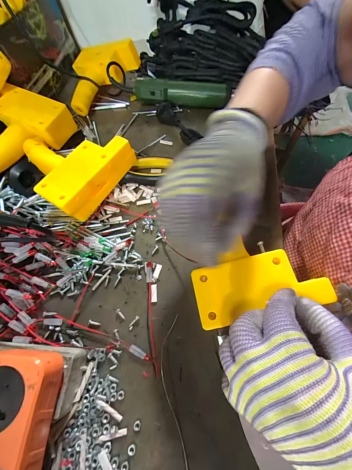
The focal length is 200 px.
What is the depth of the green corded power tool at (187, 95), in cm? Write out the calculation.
Opposite edges: (133, 89), (229, 96)
True size across the view ≈ 19.0 cm
Apparent size = sqrt((229 - 133)^2 + (96 - 89)^2) = 96 px
Distance from the camera = focal length * true size / apparent size = 200 * 19.0 / 96 = 39.6 cm
